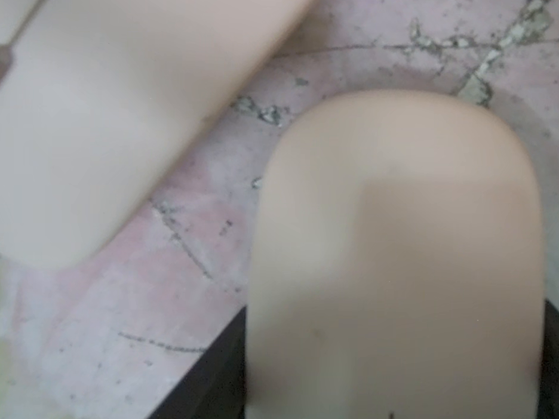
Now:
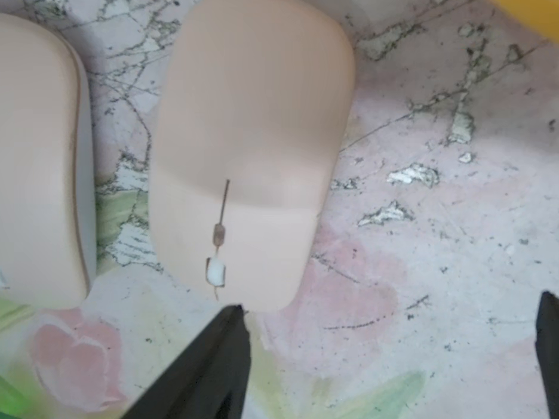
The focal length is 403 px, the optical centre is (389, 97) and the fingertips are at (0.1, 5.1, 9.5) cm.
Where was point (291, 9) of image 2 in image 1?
out of view
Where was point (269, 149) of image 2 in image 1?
out of view
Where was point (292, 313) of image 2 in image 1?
[75, 289]
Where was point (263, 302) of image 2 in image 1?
[28, 248]
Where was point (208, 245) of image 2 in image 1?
out of view
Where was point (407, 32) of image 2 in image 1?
out of view
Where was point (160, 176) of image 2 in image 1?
out of view
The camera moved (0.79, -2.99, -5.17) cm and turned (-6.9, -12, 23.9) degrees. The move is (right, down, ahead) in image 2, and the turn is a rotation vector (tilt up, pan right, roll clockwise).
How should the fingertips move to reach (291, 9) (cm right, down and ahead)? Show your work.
Match in image 1: out of view, so can't triangulate
Estimated depth ≈ 11.7 cm
Right of the camera ≈ -2.8 cm
Down from the camera ≈ -2.4 cm
Offset = (right, down, depth) - fingertips = (-2.8, -2.4, 11.7) - (0.1, 5.1, 9.5) = (-2.9, -7.5, 2.2) cm
Between the fingers? no
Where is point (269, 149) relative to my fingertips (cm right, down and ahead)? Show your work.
Match in image 1: out of view, so can't triangulate
Estimated depth ≈ 11.8 cm
Right of the camera = (x - centre x) * depth / focal length = (269 - 389) * 11.8 / 403 = -3.5 cm
Down from the camera = (y - centre y) * depth / focal length = (149 - 97) * 11.8 / 403 = 1.5 cm
Offset = (right, down, depth) - fingertips = (-3.5, 1.5, 11.8) - (0.1, 5.1, 9.5) = (-3.6, -3.6, 2.3) cm
Between the fingers? no
